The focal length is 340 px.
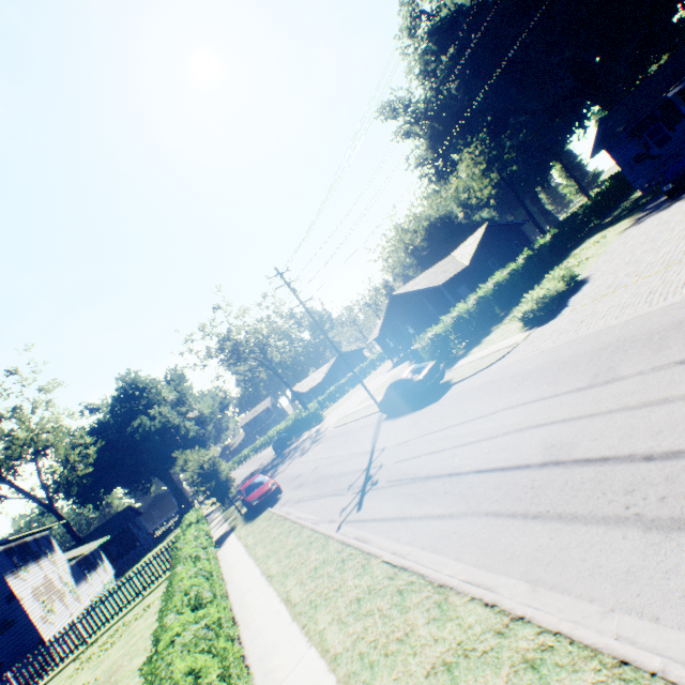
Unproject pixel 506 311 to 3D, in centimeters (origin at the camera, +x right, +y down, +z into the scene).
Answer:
(1162, -216, 2422)

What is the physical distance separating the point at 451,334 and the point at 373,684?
791 inches

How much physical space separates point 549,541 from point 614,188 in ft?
163

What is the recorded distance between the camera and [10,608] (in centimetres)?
2139

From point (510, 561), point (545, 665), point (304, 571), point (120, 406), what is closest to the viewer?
point (545, 665)

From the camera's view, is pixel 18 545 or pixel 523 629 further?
pixel 18 545

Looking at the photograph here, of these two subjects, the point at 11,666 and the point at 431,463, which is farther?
the point at 11,666

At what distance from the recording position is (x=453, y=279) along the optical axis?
3428 cm

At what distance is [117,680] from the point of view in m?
11.4

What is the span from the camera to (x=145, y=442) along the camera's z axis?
189 feet

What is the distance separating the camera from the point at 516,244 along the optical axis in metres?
38.1

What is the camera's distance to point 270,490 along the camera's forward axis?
1964cm

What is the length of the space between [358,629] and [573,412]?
19.8 ft

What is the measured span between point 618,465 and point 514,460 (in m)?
2.17

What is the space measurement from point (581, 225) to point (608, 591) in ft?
129

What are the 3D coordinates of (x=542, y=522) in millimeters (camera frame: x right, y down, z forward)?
(3105, 2806, 5328)

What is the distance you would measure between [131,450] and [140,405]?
37.1 feet

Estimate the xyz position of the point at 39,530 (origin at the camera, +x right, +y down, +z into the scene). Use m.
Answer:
(-23.57, 14.59, 26.61)

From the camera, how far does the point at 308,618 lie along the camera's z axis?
7.03 meters

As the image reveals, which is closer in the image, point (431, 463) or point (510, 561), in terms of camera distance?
point (510, 561)

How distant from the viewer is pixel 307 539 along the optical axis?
35.6ft

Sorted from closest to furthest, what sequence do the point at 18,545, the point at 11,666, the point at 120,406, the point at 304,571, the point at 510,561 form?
the point at 510,561
the point at 304,571
the point at 11,666
the point at 18,545
the point at 120,406

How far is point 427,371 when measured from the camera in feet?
55.8
